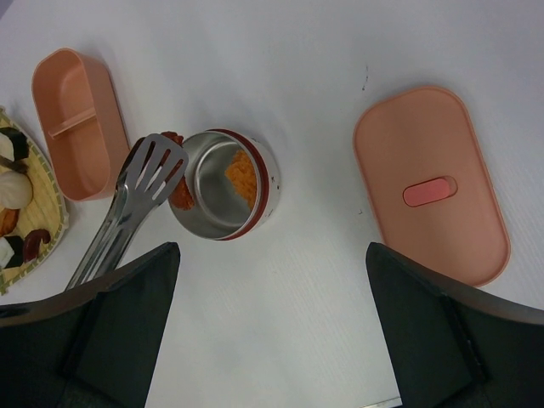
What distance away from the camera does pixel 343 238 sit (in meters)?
0.345

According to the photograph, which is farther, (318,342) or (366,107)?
(318,342)

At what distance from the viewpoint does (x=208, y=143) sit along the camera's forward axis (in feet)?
1.208

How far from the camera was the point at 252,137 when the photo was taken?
1.216 ft

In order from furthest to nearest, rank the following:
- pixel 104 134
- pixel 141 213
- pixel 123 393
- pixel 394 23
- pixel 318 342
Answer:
pixel 104 134, pixel 318 342, pixel 394 23, pixel 141 213, pixel 123 393

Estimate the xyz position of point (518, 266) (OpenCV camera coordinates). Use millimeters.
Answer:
(214, 52, 290)

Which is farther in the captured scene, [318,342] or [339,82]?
[318,342]

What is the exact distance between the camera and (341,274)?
35.0 cm

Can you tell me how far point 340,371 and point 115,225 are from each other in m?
0.276

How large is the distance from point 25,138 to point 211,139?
331mm

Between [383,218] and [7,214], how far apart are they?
22.32 inches

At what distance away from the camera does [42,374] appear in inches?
2.52

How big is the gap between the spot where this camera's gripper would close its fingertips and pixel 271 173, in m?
0.196

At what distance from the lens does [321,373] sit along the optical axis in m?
0.371

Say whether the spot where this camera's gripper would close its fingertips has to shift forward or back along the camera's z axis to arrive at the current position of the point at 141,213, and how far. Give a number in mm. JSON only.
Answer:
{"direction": "forward", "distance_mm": 127}

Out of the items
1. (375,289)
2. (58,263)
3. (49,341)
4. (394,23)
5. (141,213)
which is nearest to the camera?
(49,341)

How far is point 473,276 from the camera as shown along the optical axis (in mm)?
299

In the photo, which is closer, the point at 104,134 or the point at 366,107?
the point at 366,107

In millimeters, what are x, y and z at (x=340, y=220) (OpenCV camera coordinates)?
(67, 13, 344)

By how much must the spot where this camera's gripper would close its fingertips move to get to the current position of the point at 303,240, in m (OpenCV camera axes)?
(0.033, 0.016, 0.212)

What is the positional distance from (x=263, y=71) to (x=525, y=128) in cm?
25.1

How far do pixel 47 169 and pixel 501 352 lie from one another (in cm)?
57.8

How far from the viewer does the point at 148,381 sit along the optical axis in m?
0.115

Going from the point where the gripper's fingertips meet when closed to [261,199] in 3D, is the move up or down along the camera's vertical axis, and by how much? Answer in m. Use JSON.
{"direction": "up", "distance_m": 0.027}

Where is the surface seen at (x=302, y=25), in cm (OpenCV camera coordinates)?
(2.7, -18.6, 33.7)

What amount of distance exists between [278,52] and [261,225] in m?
0.188

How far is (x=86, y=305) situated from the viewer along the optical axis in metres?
0.080
